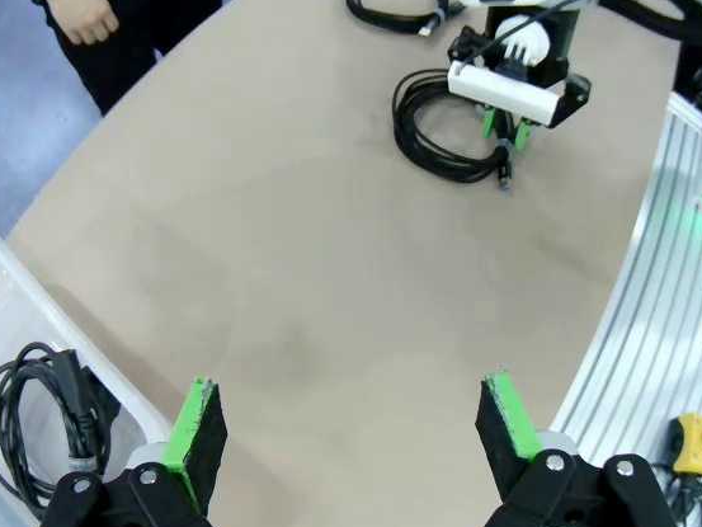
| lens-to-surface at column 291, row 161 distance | 18.5 inches |
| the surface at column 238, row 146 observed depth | 18.7 inches |
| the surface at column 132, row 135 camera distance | 19.0 inches |
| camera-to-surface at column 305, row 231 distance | 17.5 inches |
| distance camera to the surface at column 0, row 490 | 12.7 inches |
